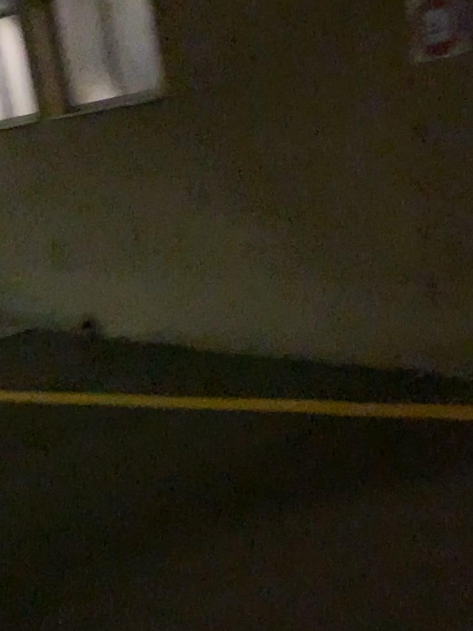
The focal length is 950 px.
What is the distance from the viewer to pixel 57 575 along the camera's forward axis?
352 centimetres

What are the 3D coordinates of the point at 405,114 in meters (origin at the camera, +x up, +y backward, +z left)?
(0.96, -4.51, -0.81)

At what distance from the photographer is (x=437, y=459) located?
3973 millimetres

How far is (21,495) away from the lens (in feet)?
14.5

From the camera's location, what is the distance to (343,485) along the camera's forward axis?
3871 mm

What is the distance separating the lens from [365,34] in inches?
179

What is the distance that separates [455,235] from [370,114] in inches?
28.8

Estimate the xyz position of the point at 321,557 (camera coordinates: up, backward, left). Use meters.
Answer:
(-0.84, -3.29, -0.30)

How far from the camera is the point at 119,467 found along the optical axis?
4.55 m

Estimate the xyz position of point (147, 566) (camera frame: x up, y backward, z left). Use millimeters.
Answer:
(-918, -3462, 328)

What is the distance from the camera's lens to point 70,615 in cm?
319

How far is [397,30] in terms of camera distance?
443 centimetres

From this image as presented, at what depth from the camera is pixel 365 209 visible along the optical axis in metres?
4.81
